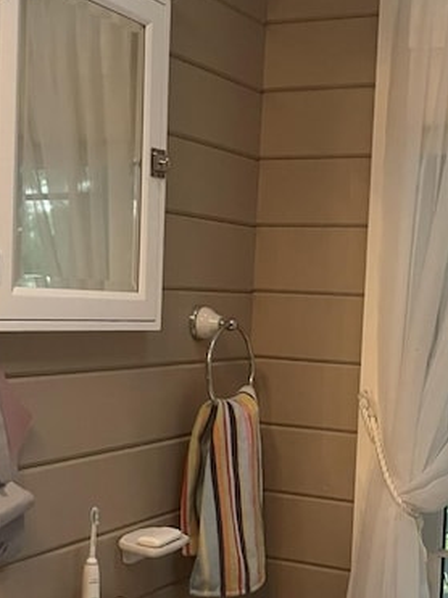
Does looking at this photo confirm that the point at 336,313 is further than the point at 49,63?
Yes

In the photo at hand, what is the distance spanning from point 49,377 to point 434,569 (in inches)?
35.5

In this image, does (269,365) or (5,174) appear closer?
(5,174)

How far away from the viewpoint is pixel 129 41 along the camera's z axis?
1.56m

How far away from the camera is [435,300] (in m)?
1.73

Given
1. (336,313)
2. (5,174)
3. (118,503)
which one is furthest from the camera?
(336,313)

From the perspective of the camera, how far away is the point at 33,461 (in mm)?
1444

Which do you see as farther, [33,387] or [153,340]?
[153,340]

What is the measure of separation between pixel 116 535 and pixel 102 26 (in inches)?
31.5

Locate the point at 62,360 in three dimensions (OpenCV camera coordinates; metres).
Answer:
(-0.24, 0.09, 1.49)

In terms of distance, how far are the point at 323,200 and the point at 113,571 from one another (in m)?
0.81

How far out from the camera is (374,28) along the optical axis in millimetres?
1903

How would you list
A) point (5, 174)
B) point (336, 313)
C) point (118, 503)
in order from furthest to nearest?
point (336, 313) > point (118, 503) > point (5, 174)

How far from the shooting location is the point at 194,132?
180 cm

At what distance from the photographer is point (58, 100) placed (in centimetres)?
141

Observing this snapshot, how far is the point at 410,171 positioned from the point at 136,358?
0.59m

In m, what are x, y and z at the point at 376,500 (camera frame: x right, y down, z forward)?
(0.28, 0.37, 1.79)

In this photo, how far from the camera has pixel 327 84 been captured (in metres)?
1.95

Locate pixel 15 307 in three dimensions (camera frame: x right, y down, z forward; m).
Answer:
(-0.27, 0.01, 1.32)

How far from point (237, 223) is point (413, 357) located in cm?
44

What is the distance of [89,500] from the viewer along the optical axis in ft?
5.12

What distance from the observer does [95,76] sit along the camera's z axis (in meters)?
1.49

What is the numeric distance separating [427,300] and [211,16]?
25.5 inches
